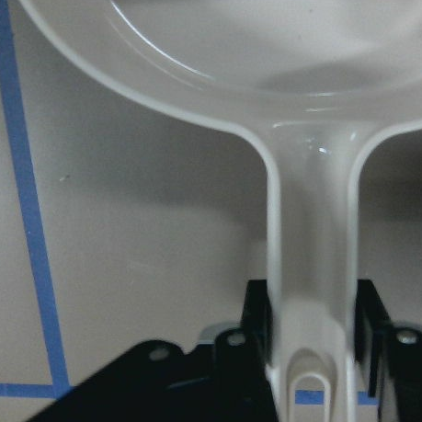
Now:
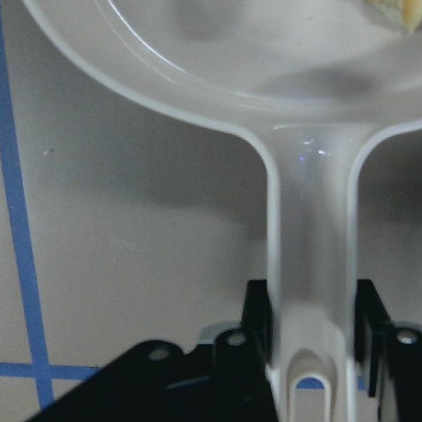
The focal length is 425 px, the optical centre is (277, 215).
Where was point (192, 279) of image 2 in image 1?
[210, 298]
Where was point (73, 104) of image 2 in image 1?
[88, 126]
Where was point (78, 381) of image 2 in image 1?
hidden
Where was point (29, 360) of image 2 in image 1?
[50, 381]
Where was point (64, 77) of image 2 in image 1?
[79, 100]
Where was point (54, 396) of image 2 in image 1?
hidden
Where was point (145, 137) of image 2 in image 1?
[162, 158]
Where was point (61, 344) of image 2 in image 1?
[80, 363]
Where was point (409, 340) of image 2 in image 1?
on the gripper
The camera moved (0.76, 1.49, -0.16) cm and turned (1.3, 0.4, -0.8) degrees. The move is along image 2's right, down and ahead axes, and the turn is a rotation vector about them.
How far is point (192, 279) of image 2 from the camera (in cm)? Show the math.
Same point in image 1: (210, 298)
Lens distortion: small
Without the rotation = (210, 298) rotated by (-1.3, -0.4, 0.8) degrees = (205, 307)
Parallax in y = 307 - 279 = 28 px
Pixels from centre = 307 - 215 = 92 px
Depth = (focal length * move down - pixels from centre * move ahead) / parallax = (425 * 1.49 - 92 * (-0.16)) / 28 = (633.25 - (-14.72)) / 28 = 647.97 / 28 = 23.1 cm
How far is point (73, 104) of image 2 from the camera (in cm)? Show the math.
Same point in image 1: (88, 126)
Lens distortion: small
Without the rotation = (88, 126) rotated by (-1.3, -0.4, 0.8) degrees = (86, 133)
Parallax in y = 133 - 104 = 29 px
Pixels from centre = 133 - 215 = -82 px
Depth = (focal length * move down - pixels from centre * move ahead) / parallax = (425 * 1.49 - (-82) * (-0.16)) / 29 = (633.25 - 13.12) / 29 = 620.13 / 29 = 21.4 cm
